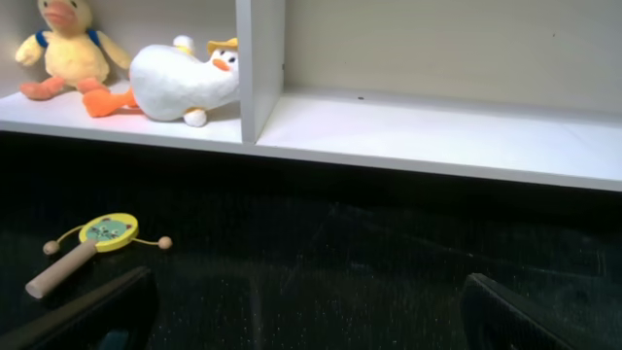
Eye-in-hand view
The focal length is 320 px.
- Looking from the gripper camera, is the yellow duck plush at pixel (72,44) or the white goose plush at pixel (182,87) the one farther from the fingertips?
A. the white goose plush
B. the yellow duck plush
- B
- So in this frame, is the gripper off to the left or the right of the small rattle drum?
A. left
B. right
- B
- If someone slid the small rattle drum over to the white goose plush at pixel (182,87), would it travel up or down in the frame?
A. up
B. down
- A
